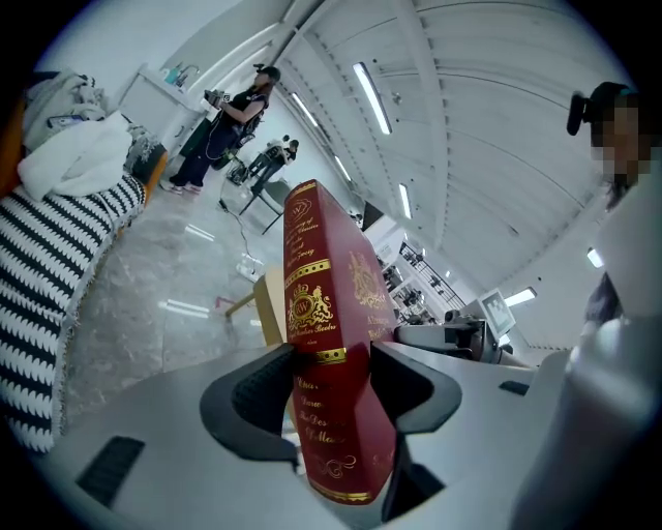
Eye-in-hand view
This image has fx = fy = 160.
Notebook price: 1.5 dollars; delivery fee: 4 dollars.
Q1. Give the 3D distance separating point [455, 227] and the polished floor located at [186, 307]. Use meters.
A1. 4.15 m

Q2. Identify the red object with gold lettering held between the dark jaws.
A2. It is a book, or a box made to look like one, with ornate gold decoration.

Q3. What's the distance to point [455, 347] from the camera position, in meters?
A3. 0.15 m

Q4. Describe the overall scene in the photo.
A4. A gripper holds up a decorated object in a bright indoor space with a curved white ceiling and strip lights. A bed or couch with a patterned cover and piled fabric is on the left, and people are standing in the background and at the right edge. The shiny floor reflects the lights overhead.

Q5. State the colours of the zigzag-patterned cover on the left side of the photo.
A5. The zigzag-patterned cover is black and white.

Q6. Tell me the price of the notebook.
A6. The notebook costs 1.5 dollars.

